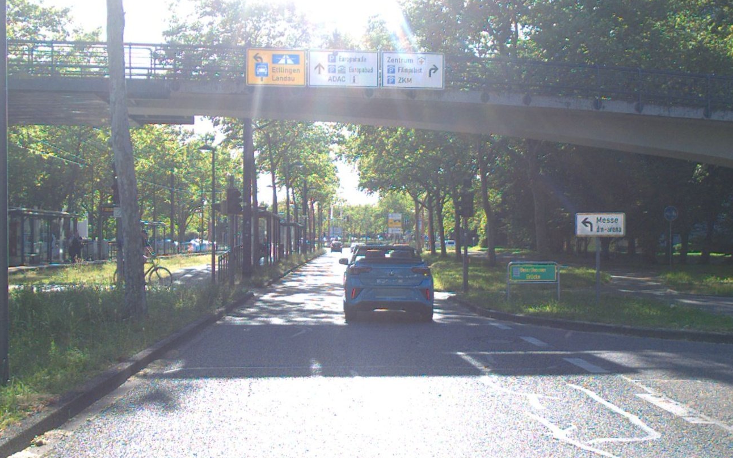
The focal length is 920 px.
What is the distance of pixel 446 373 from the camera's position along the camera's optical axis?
1060 cm

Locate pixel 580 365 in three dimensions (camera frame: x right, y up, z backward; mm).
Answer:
(2616, -1591, -11271)

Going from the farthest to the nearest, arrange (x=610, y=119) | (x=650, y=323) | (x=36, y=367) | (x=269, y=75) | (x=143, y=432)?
(x=610, y=119), (x=269, y=75), (x=650, y=323), (x=36, y=367), (x=143, y=432)

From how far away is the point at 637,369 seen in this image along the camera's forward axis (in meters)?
11.0

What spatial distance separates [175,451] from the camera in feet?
22.0

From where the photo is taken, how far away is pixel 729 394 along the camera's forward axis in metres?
9.19

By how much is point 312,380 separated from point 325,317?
867cm

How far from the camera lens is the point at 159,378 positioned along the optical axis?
33.6 feet

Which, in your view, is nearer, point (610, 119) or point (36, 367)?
point (36, 367)

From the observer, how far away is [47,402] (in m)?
7.65

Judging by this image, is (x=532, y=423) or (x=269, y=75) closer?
(x=532, y=423)

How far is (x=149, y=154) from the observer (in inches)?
2514

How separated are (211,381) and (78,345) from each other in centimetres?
282

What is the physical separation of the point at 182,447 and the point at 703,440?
3.99m

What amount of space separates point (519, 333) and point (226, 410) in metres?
8.29

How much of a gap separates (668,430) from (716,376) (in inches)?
129

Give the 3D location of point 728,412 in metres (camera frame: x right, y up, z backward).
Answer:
(3.23, -1.56, -8.25)

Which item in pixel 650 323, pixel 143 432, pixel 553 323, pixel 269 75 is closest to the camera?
pixel 143 432

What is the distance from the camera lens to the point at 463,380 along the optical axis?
9.99 m

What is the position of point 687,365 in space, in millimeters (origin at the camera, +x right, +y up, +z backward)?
(3936, -1597, -11320)

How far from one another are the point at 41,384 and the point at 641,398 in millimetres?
5806

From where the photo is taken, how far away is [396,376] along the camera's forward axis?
10.2 metres

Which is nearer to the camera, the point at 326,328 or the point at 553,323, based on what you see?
the point at 326,328
